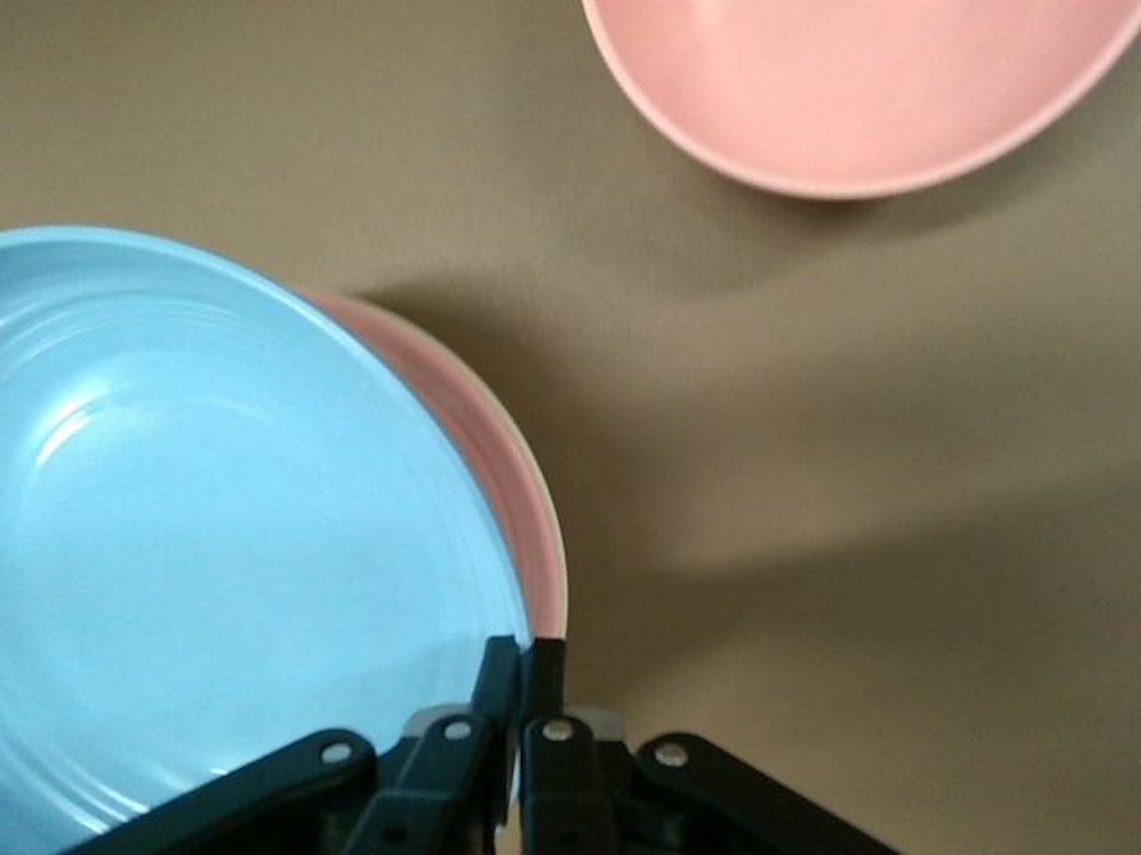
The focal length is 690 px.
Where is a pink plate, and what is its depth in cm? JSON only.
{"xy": [849, 98], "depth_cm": 19.6}
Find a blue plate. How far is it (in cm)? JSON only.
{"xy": [255, 560], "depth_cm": 19.3}
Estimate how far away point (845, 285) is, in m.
0.215
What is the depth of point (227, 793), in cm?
10.1
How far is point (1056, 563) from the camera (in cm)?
21.3
